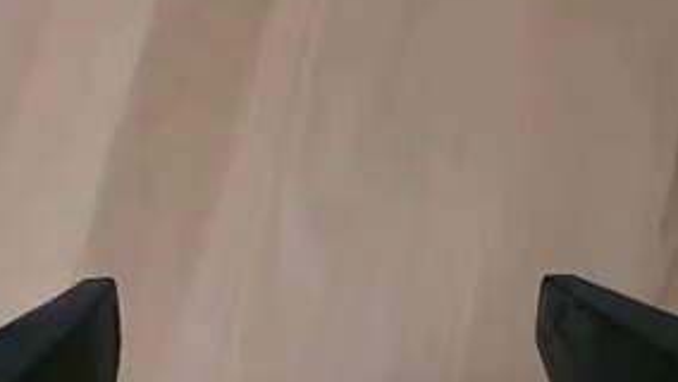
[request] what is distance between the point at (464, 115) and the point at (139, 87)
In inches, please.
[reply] approx 4.8 in
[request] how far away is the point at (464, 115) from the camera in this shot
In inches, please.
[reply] It's roughly 10.4 in from the lens.
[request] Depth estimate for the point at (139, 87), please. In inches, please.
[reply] 11.4 in from the camera.
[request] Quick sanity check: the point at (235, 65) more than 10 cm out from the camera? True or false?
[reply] True.
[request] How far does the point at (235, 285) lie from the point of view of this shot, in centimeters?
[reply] Looks like 26.4 cm.
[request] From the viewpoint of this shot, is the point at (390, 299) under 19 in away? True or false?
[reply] True.
